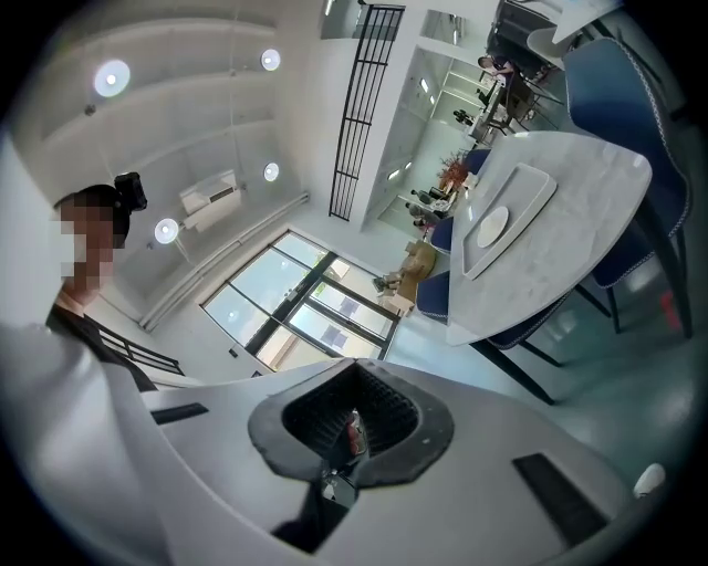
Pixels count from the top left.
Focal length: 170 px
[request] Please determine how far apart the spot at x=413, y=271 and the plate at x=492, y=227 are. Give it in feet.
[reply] 11.8
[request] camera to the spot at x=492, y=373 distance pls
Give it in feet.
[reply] 4.9
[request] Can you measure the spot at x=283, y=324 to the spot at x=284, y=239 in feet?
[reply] 8.7
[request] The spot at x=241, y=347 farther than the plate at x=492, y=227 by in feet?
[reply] 8.6
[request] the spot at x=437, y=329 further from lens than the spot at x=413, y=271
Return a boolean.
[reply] False
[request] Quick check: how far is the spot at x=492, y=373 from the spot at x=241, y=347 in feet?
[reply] 14.4
